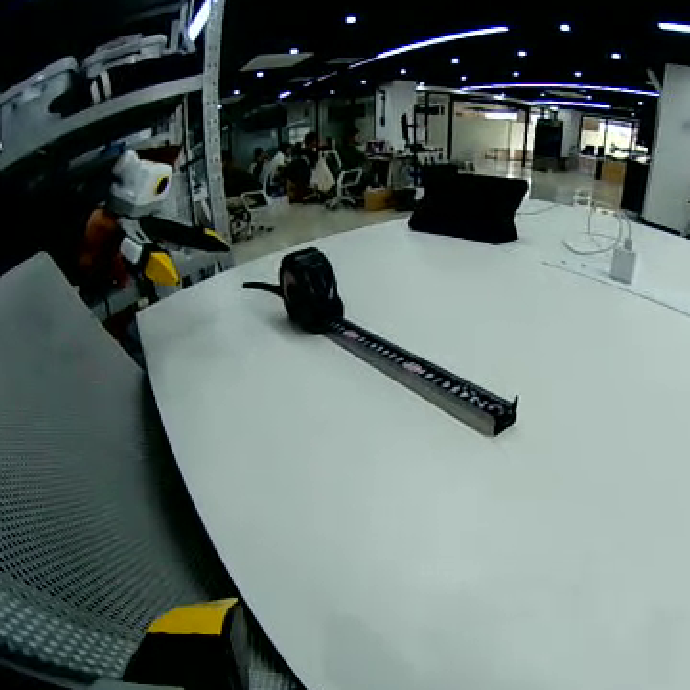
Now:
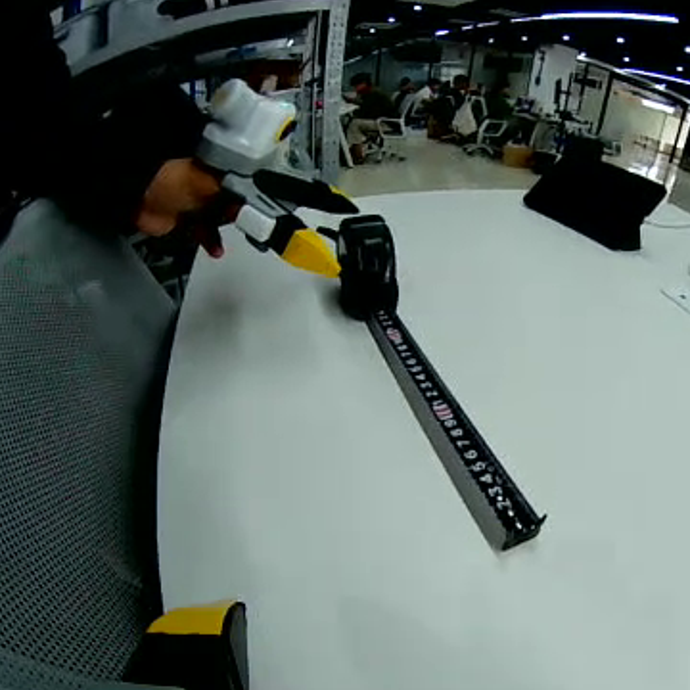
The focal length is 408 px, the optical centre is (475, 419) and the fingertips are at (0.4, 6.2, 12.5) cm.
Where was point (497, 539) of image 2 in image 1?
[488, 428]
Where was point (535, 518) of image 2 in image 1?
[509, 404]
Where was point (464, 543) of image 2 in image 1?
[463, 439]
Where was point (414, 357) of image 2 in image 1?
[374, 342]
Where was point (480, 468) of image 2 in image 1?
[456, 390]
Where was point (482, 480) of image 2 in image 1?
[461, 396]
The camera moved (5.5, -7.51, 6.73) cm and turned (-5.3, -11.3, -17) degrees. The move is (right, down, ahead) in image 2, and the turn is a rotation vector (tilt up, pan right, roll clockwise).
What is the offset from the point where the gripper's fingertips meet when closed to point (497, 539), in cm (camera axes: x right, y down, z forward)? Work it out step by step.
Match in image 1: (488, 428)
Lens distortion: small
Without the rotation = (488, 428) rotated by (5.3, 11.3, 17) degrees = (571, 406)
Parallax in y = 406 - 539 = -133 px
Pixels from centre = 406 - 419 = -13 px
Depth = (focal length · move down - pixels from centre · move ahead) / parallax = (408 · (-7.51) - (-13) · 6.73) / (-133) = (-3064.08 - (-87.49)) / (-133) = -2976.59 / (-133) = 22.4 cm
Right of the camera ≈ 1.2 cm
Down from the camera ≈ 6.8 cm
Offset = (right, down, depth) - fingertips = (1.2, 6.8, 22.4) - (0.4, 6.2, 12.5) = (0.8, 0.6, 9.9) cm
If I closed now, would that point be between the fingertips? no
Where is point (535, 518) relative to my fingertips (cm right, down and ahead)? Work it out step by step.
Match in image 1: (509, 404)
Lens distortion: small
Without the rotation = (509, 404) rotated by (5.3, 11.3, 17) degrees = (601, 388)
Parallax in y = 388 - 518 = -130 px
Pixels from centre = 388 - 419 = -31 px
Depth = (focal length · move down - pixels from centre · move ahead) / parallax = (408 · (-7.51) - (-31) · 6.73) / (-130) = (-3064.08 - (-208.63)) / (-130) = -2855.45 / (-130) = 22.0 cm
Right of the camera ≈ 3.3 cm
Down from the camera ≈ 5.5 cm
Offset = (right, down, depth) - fingertips = (3.3, 5.5, 22.0) - (0.4, 6.2, 12.5) = (2.9, -0.7, 9.5) cm
If I closed now, would that point be between the fingertips? no
